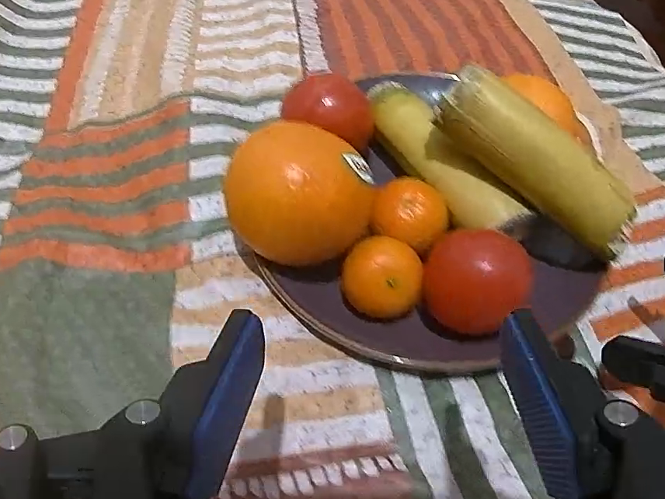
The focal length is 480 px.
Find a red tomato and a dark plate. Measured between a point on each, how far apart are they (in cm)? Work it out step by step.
Red tomato: pixel (480, 276), depth ≈ 18.1 cm
Dark plate: pixel (415, 342), depth ≈ 19.4 cm
Gap in the image plane ≈ 3.9 cm
Depth gap = 19.4 - 18.1 = 1.3 cm
Distance = sqrt(gap in the image plane^2 + depth gap^2) = sqrt(3.9^2 + 1.3^2) = 4.1 cm
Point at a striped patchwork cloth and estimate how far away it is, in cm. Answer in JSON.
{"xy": [22, 247], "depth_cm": 19.5}
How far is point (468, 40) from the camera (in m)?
0.36
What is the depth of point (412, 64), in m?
0.33
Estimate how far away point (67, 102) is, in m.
0.28
